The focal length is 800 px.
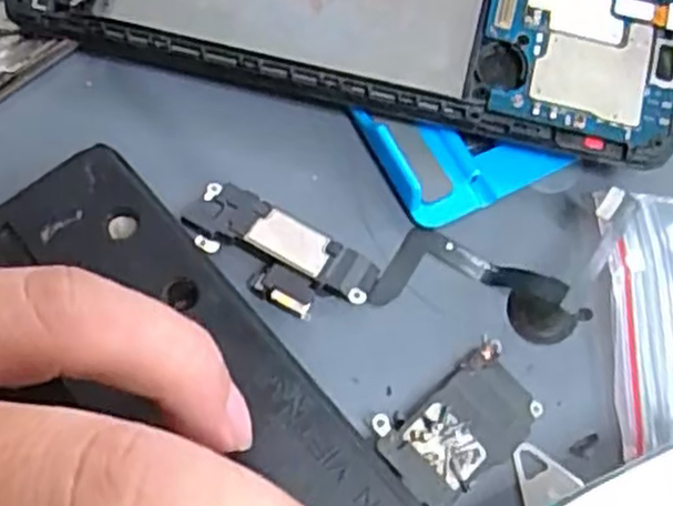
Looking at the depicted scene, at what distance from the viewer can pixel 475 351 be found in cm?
17.8

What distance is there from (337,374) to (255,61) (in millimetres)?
73

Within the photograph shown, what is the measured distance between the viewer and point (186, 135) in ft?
0.626

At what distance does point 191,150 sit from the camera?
189 mm

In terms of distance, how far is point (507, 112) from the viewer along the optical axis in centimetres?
18.2

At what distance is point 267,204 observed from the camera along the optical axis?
0.183 metres

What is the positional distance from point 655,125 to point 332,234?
0.254 ft

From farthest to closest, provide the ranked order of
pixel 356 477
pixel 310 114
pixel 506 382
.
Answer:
pixel 310 114
pixel 506 382
pixel 356 477

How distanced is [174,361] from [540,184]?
0.337 feet

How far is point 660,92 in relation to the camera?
0.184 metres

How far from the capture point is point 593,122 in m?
0.181

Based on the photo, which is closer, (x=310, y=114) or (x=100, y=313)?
(x=100, y=313)

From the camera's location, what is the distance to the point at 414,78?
0.603 feet

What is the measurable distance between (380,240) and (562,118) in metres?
0.049

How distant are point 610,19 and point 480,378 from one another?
0.088 metres

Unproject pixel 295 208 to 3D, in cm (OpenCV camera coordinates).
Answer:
(-0.9, -1.0, 18.5)

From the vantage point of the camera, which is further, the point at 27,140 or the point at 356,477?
the point at 27,140

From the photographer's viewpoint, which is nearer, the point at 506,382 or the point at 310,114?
the point at 506,382

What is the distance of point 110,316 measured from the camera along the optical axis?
0.405 ft

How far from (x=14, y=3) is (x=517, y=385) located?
0.146 meters

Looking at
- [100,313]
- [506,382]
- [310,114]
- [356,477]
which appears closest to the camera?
[100,313]

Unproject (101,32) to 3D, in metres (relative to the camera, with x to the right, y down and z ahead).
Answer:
(-0.055, -0.052, 0.185)

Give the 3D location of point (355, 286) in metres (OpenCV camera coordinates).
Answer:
(0.004, 0.007, 0.178)
